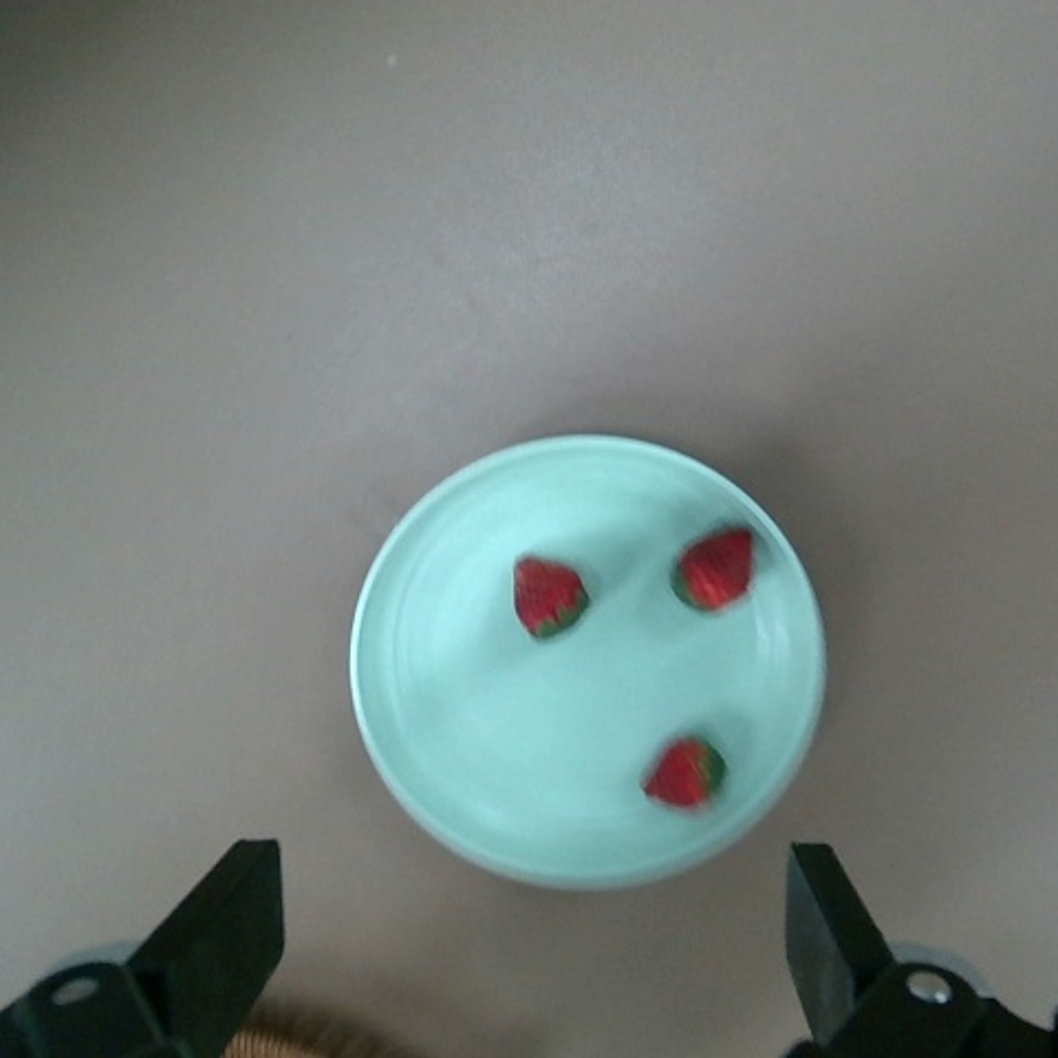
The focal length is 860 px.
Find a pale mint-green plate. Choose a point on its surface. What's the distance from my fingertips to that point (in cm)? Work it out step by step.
Where the fingertips would meet: at (537, 861), depth ≈ 16.4 cm
Pale mint-green plate: at (512, 743), depth ≈ 38.4 cm
Ahead = object depth − fingertip depth = 38.4 − 16.4 = 22.0 cm
Right of the fingertips ≈ -2.5 cm
Down from the fingertips ≈ 3.0 cm
Straight-line distance = √(ahead² + right² + down²) = √(22.0² + (-2.5)² + 3.0²) = 22.3 cm
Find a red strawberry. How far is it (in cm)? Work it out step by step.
Pixel: (552, 596)
Edges: (514, 597), (587, 597)
Span in the image = 587 − 514 = 73 px
Real span ≈ 3.0 cm
Depth = focal length × real span / span in the image = 860 × 3.0 / 73 = 35.3 cm
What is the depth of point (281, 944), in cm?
14.8
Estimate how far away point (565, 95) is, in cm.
33.7
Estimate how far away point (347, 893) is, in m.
0.405
